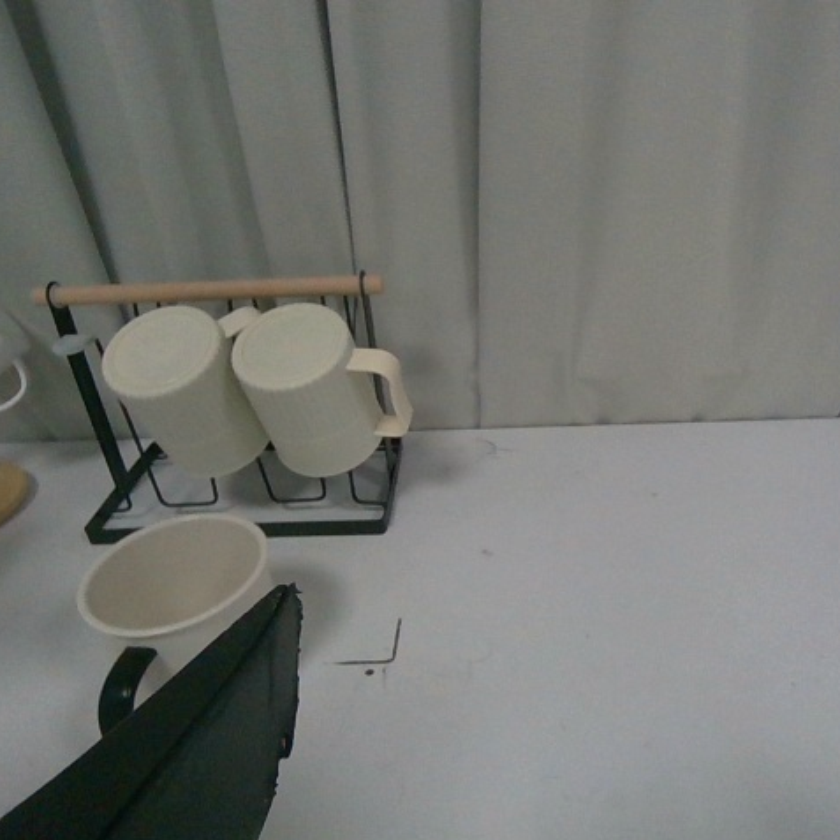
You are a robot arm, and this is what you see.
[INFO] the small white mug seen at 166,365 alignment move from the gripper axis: left: 8.5 inches, down: 4.4 inches
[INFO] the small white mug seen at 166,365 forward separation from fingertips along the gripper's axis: 12.5 inches
